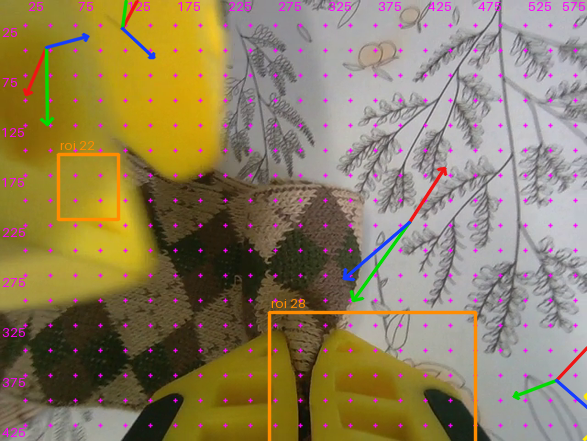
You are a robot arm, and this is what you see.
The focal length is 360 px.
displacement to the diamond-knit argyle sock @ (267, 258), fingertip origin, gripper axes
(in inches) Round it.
Left: 0 in, up: 1 in and forward: 0 in
